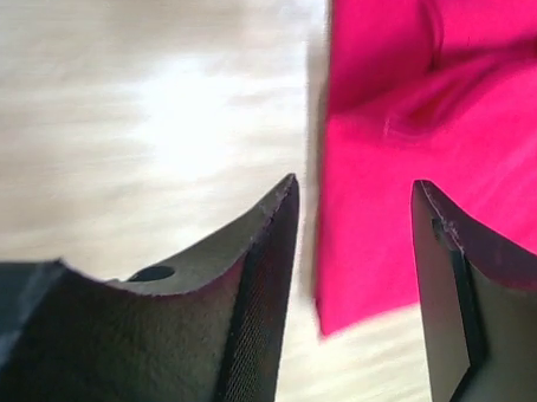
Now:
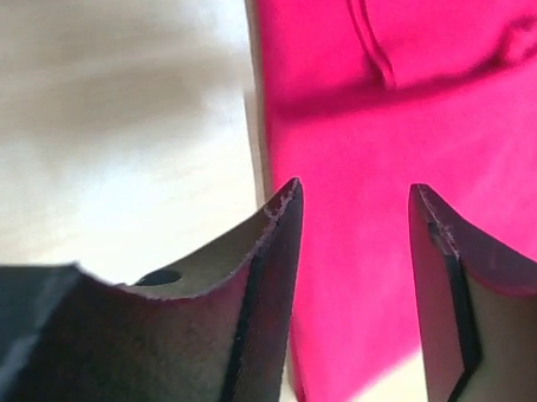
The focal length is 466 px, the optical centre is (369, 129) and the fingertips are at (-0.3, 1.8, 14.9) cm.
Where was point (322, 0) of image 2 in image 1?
out of view
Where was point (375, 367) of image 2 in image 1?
[386, 304]
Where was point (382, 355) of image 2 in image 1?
[391, 297]
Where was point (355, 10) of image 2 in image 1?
out of view
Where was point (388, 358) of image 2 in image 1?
[396, 301]
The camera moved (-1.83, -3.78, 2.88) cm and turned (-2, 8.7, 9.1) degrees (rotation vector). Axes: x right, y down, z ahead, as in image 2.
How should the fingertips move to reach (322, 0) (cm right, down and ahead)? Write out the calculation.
Match in image 1: out of view, so can't triangulate
Depth ≈ 16.9 cm
Right of the camera = (x - centre x) · depth / focal length = (322 - 369) · 16.9 / 466 = -1.7 cm
Down from the camera = (y - centre y) · depth / focal length = (0 - 129) · 16.9 / 466 = -4.7 cm
Offset = (right, down, depth) - fingertips = (-1.7, -4.7, 16.9) - (-0.3, 1.8, 14.9) = (-1.4, -6.5, 2.0) cm
Between the fingers? no
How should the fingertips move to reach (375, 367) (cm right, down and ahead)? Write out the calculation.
Match in image 1: (386, 304)
Lens distortion: small
With the camera's turn undone = (386, 304) rotated by (2, -8.7, -9.1) degrees = (342, 287)
Shift in y = 287 - 367 = -80 px
Pixels from centre = 287 - 129 = 158 px
Depth = (focal length · move down - pixels from centre · move ahead) / shift = (466 · (-3.78) - 158 · 2.88) / (-80) = (-1761.48 - 455.04) / (-80) = -2216.52 / (-80) = 27.7 cm
Right of the camera = (x - centre x) · depth / focal length = (375 - 369) · 27.7 / 466 = 0.4 cm
Down from the camera = (y - centre y) · depth / focal length = (367 - 129) · 27.7 / 466 = 14.1 cm
Offset = (right, down, depth) - fingertips = (0.4, 14.1, 27.7) - (-0.3, 1.8, 14.9) = (0.7, 12.3, 12.8) cm
Between the fingers? no
